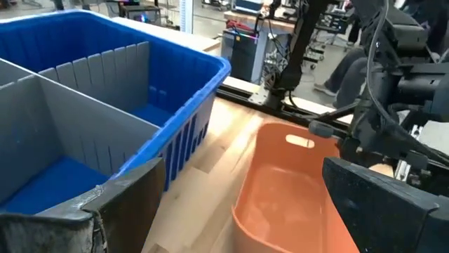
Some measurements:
1. The tray located at 280,190: lateral and vertical shift needed to align the TCP?
Right 4.3 inches; down 9.5 inches.
2. Forward distance along the approach axis, fingertips to the tray located at 280,190?
12.9 inches.
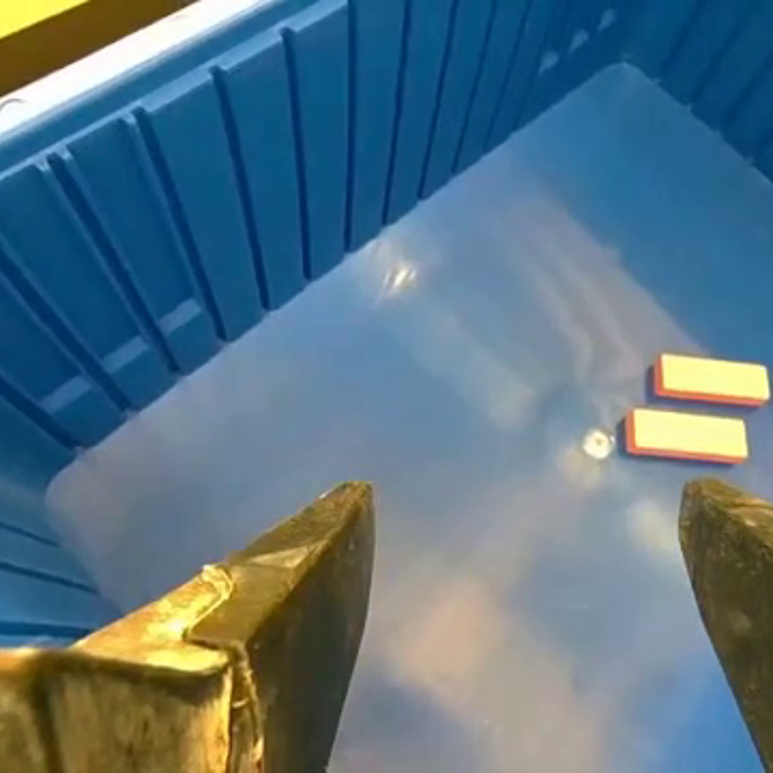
3. The blue bin located at 106,282: lateral and vertical shift needed to align the TCP?
Left 5.7 inches; up 0.3 inches.
4. Forward distance along the approach axis, fingertips to the blue bin located at 106,282?
6.1 inches.
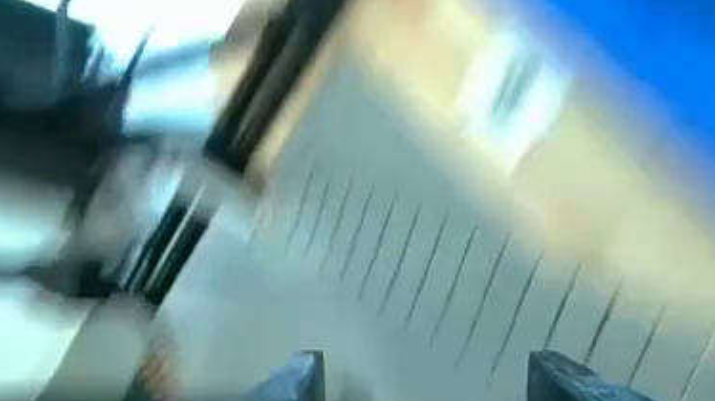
5. Forward distance along the approach axis, fingertips to the grey slotted sheet located at 517,287?
13.5 inches.
